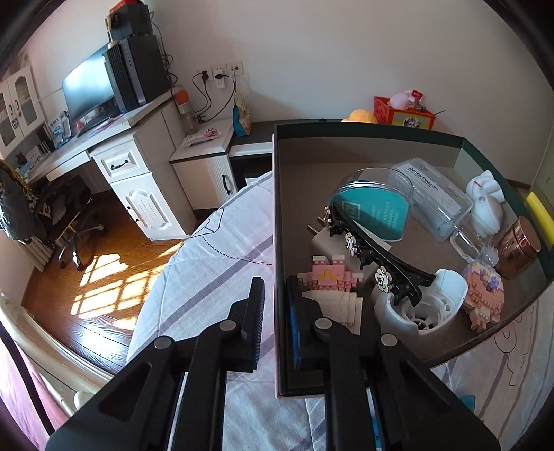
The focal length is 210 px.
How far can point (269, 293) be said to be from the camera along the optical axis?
0.503 ft

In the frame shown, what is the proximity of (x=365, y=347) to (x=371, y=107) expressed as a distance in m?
1.360

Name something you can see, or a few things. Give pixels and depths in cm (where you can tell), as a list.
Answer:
- black flowered hair clip (374, 250): 11.7 cm
- copper jar (519, 248)
- shallow box (277, 207)
- teal round case (374, 205): 14.6 cm
- clear flosser box (432, 194)
- white figurine (485, 205)

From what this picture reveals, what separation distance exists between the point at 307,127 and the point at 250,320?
0.671 feet

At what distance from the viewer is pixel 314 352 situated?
6.5 centimetres

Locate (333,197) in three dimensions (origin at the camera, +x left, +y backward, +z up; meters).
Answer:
(-0.049, -0.164, 0.024)

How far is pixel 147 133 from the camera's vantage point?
0.729 m

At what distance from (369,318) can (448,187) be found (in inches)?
6.32

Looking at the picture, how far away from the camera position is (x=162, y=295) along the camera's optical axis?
0.520ft

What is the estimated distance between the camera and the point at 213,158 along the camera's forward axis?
910mm

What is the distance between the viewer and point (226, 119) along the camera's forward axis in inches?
42.63

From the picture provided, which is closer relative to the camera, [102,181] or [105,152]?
[105,152]

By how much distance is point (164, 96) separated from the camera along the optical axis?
0.814m

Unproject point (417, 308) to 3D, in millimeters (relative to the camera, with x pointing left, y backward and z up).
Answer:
(-82, -95, -45)

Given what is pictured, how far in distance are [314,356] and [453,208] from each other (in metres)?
0.181

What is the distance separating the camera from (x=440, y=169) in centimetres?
23.0

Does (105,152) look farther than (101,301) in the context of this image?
No

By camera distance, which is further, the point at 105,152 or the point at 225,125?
the point at 225,125
